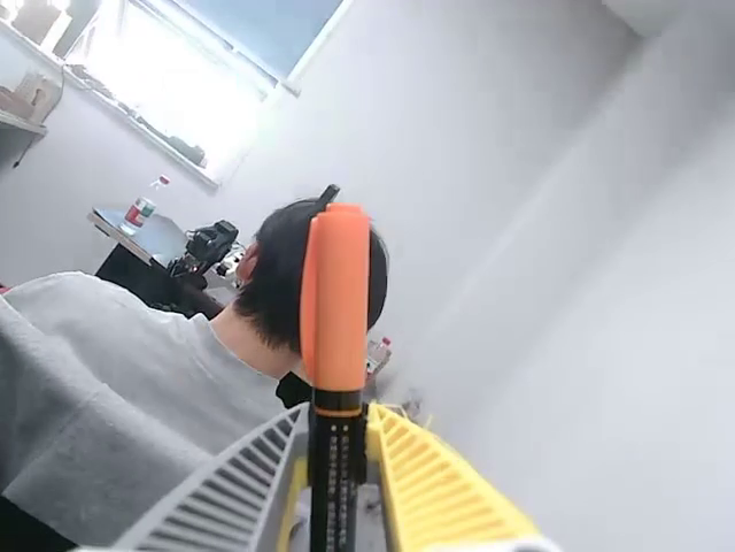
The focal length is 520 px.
Depth estimate for the marker located at (335, 293), please.
approximately 0.12 metres

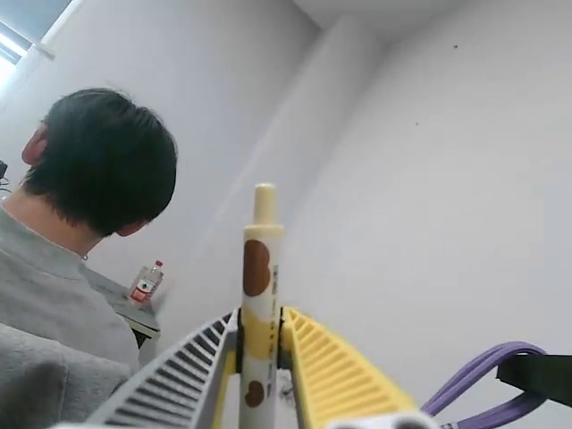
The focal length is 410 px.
Depth estimate for the point at (207, 138), please.
approximately 2.00 metres

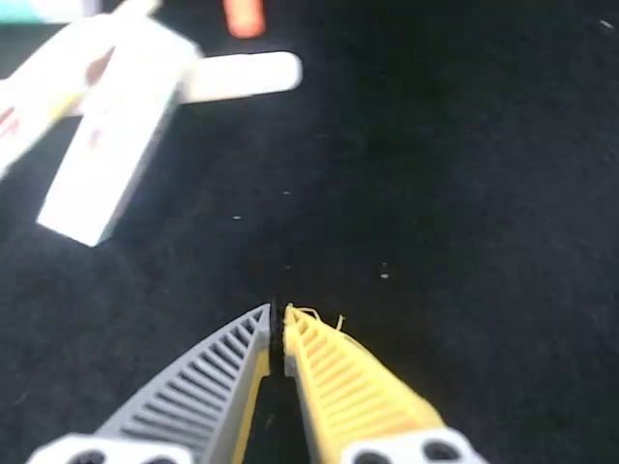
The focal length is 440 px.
Depth estimate for the point at (368, 405), please.
approximately 0.09 metres

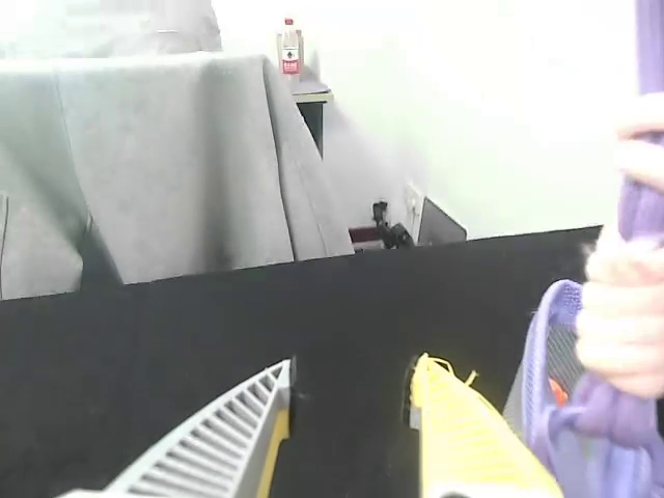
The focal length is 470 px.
Depth estimate for the point at (23, 361), please.
approximately 0.43 metres

